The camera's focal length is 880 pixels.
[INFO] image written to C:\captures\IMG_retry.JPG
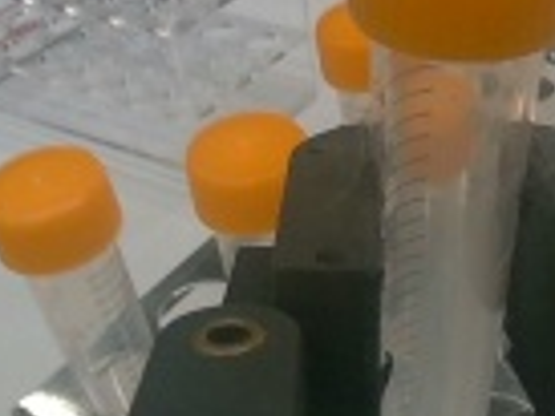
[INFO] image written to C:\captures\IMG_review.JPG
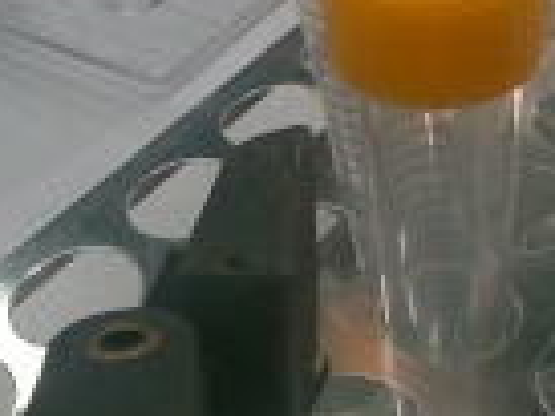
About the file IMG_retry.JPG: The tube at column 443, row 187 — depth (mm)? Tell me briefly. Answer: Close to 78mm.
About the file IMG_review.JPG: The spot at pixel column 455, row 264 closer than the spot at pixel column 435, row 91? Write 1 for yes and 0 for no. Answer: 0
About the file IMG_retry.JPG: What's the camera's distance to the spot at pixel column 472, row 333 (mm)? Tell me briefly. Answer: About 92mm from the camera.
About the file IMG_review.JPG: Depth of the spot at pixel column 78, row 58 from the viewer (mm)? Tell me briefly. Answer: Close to 310mm.
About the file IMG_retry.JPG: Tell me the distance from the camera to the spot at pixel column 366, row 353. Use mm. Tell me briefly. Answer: Somewhere near 78mm.
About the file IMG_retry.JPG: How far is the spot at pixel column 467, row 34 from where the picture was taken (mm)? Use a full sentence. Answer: The camera is 64mm from the spot at pixel column 467, row 34.
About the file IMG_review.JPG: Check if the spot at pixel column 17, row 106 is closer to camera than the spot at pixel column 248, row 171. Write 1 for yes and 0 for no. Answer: 0
